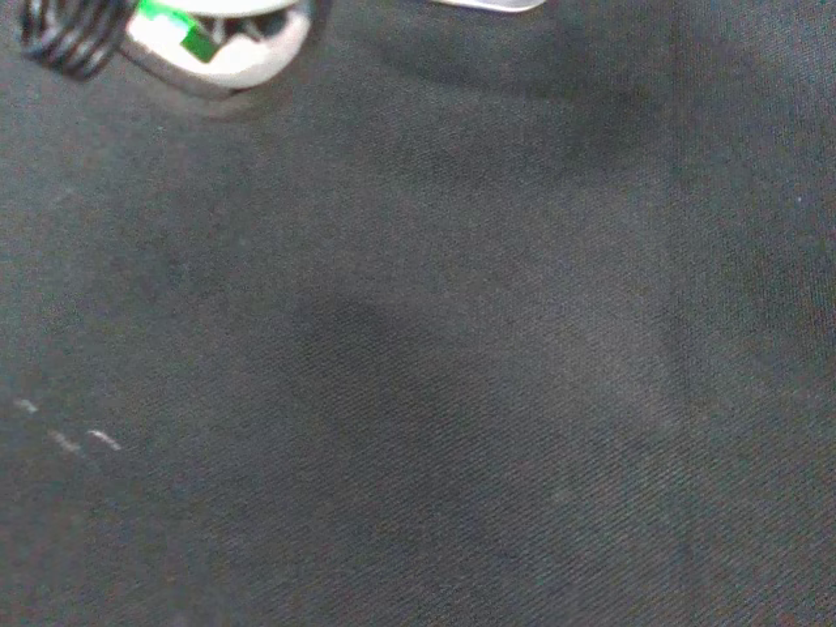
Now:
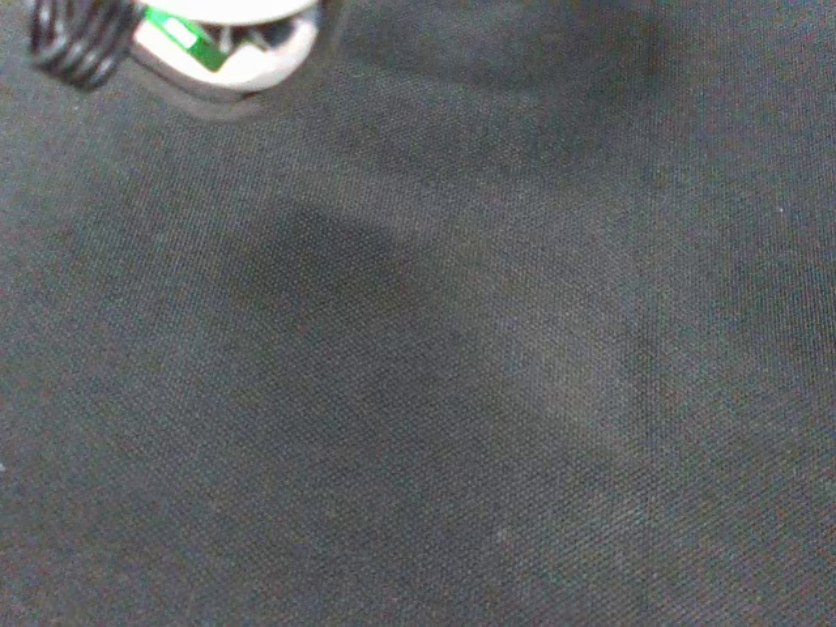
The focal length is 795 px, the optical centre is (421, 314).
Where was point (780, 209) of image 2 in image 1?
[798, 198]
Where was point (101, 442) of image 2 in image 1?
[203, 422]
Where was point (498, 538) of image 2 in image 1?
[556, 499]
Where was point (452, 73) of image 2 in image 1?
[494, 84]
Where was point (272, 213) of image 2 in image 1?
[339, 216]
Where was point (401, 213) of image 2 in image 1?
[454, 213]
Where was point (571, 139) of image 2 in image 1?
[605, 140]
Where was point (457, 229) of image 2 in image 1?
[506, 225]
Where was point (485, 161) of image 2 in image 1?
[527, 163]
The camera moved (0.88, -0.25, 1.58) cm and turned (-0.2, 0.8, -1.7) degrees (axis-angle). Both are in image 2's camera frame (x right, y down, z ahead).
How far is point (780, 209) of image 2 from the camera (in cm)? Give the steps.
Same point in image 1: (798, 198)
Lens distortion: small
Without the rotation = (798, 198) rotated by (0.2, -0.8, 1.7) degrees = (788, 207)
Disparity in x = 788 − 780 = 8 px, too small to triangulate
Depth by eye ≈ 15.3 cm
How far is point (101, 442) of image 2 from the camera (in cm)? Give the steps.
Same point in image 1: (203, 422)
Lens distortion: small
Without the rotation = (203, 422) rotated by (0.2, -0.8, 1.7) degrees = (188, 413)
Disparity in x = 188 − 101 = 87 px
Pixels from centre = 188 − 421 = -233 px
Depth = (focal length × move right − pixels from centre × move ahead) ÷ disparity = (795 × 0.88 − (-233) × 1.58) ÷ 87 = (699.6 − (-368.14)) ÷ 87 = 1067.74 ÷ 87 = 12.3 cm
